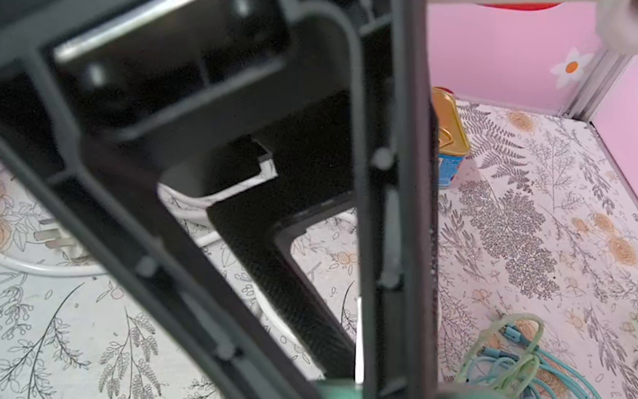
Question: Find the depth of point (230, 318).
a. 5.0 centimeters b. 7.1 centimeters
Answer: b.

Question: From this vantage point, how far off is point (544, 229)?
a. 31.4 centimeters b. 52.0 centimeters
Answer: b.

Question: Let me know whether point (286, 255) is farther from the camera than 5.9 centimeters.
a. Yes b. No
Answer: a.

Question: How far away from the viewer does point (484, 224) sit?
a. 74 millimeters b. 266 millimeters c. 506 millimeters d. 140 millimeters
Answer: c.

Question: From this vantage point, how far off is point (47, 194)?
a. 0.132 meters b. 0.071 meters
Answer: b.

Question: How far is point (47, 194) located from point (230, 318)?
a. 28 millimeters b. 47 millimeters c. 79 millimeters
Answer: a.

